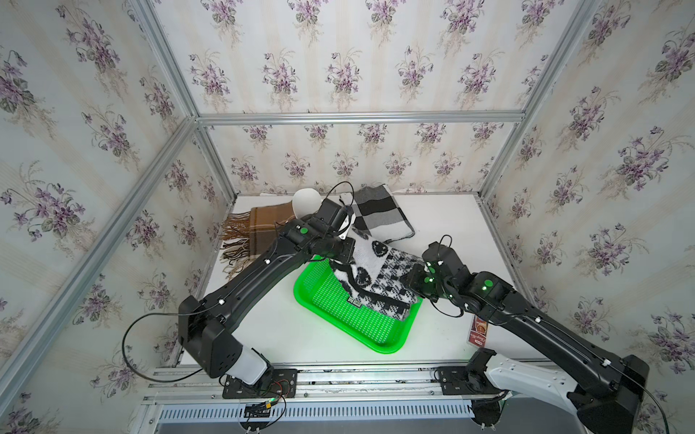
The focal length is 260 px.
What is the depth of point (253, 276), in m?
0.461
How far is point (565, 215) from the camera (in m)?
0.847
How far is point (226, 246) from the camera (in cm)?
104.8
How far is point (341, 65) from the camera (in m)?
0.866
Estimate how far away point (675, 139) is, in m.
0.558
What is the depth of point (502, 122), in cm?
101.3
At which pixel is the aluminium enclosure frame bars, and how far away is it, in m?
(201, 119), 0.955 m
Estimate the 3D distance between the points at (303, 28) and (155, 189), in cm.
63.3
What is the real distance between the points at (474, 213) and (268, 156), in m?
0.936
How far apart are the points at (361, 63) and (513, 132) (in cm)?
63.8
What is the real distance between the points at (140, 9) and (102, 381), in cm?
94.4
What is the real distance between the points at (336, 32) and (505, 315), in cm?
86.4
